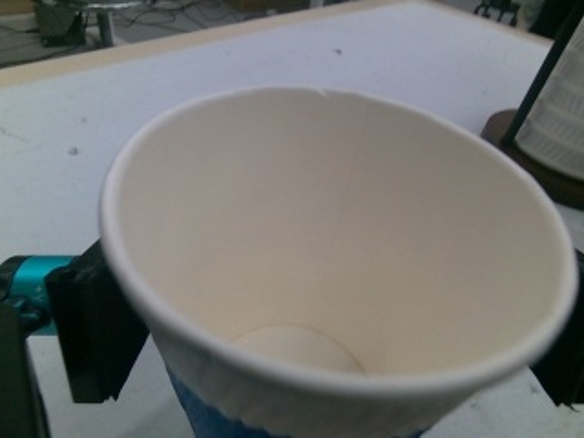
When the spot at (316, 46) and the spot at (333, 145) are compared by camera distance, the farther is the spot at (316, 46).
In this photo, of the spot at (460, 300) and the spot at (198, 50), the more distant one is the spot at (198, 50).
The camera is separated from the spot at (104, 285) by 7 cm.
The distance from the camera to the spot at (84, 223) is 18 cm.
The camera is separated from the spot at (177, 161) by 8 cm.
Measured point to point, the spot at (177, 161) and the spot at (460, 300) are 7 cm apart.
